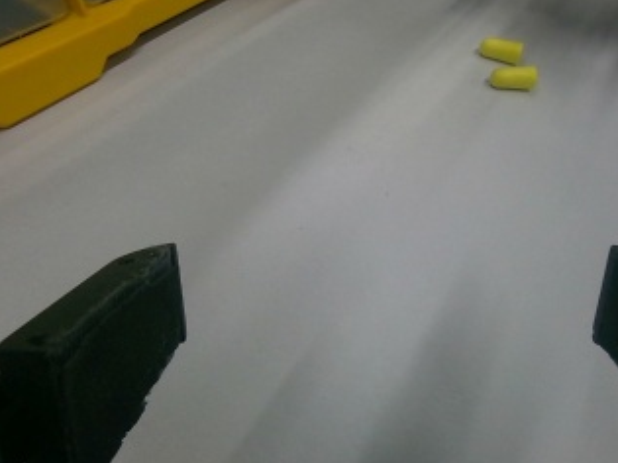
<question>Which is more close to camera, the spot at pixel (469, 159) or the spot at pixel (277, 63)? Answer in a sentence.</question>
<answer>From the camera's viewpoint, the closer of the spot at pixel (469, 159) and the spot at pixel (277, 63) is the spot at pixel (469, 159).</answer>
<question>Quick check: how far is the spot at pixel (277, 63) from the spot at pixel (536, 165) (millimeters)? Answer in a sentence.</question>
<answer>The direct distance between the spot at pixel (277, 63) and the spot at pixel (536, 165) works out to 147 millimeters.</answer>
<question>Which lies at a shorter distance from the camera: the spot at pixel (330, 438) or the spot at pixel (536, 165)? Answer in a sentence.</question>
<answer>Between the spot at pixel (330, 438) and the spot at pixel (536, 165), the one that comes first in depth is the spot at pixel (330, 438).</answer>
